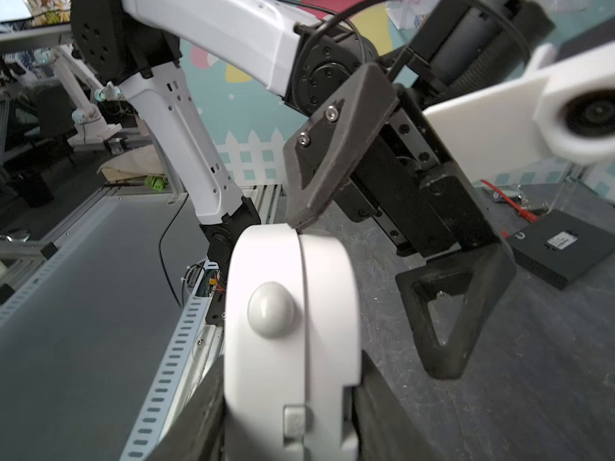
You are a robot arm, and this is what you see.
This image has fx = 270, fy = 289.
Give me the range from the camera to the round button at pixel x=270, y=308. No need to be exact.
The camera is 7 cm from the round button at pixel x=270, y=308.
